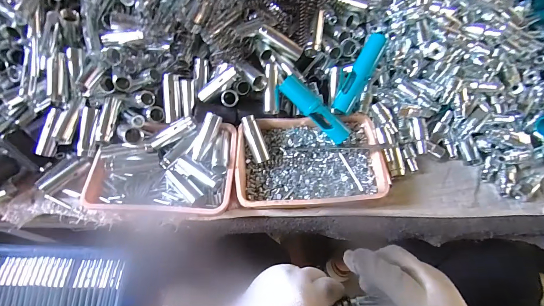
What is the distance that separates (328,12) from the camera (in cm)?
43.8

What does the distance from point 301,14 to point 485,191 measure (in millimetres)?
372

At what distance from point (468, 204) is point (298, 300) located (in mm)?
309

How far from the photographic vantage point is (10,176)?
422mm

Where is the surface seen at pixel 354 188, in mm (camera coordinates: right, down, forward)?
(114, 50, 392)

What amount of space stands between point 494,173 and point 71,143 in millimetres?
615

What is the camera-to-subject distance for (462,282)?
60.3cm

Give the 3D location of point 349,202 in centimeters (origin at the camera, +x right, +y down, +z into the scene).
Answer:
(10.5, 6.7, 38.5)

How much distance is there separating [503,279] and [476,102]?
370 millimetres

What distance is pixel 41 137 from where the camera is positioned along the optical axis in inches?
16.17

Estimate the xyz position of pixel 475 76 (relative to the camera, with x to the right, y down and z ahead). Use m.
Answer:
(0.316, -0.118, 0.437)

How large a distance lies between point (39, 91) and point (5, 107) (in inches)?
2.01

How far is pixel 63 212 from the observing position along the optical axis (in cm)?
40.5

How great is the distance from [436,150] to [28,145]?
60.5 centimetres

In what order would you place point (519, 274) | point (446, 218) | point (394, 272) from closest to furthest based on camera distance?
point (394, 272), point (446, 218), point (519, 274)

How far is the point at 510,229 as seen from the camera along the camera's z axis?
1.281ft

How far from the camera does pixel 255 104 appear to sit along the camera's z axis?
43.2cm

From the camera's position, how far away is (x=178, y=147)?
41.2 cm

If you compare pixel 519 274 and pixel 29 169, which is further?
pixel 519 274

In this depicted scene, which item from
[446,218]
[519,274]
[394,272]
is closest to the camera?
[394,272]

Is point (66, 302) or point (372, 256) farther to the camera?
point (66, 302)

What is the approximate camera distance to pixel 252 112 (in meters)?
0.431

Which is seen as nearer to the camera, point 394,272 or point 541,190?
point 394,272
